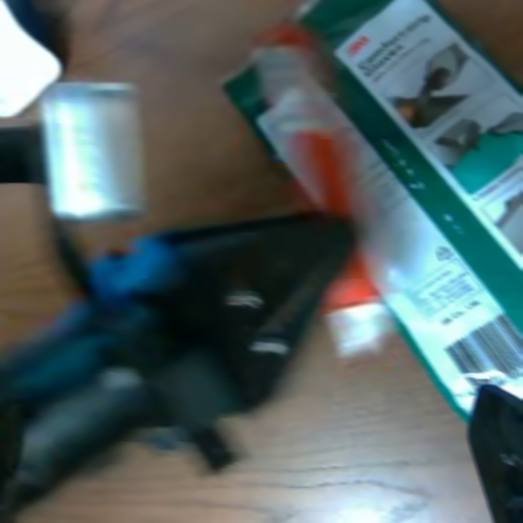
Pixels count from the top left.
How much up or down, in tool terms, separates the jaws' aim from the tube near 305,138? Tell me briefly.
Just 13 millimetres up.
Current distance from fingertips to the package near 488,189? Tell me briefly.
About 234 millimetres straight-line.
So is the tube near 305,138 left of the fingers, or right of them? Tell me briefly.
Pretty sure it's right.
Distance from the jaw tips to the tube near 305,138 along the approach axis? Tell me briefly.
It's 253 millimetres.
